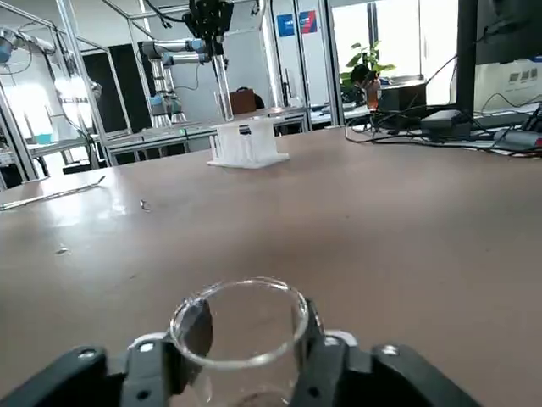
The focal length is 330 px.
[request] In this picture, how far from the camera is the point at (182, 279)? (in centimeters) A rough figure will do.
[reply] 28 centimeters
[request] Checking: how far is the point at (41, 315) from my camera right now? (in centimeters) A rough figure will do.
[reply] 26 centimeters
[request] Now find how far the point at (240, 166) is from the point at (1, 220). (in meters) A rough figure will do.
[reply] 0.48 meters
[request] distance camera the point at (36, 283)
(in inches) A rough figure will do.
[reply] 13 inches
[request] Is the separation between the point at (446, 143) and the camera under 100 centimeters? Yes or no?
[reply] Yes
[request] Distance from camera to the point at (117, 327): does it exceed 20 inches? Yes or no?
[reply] No
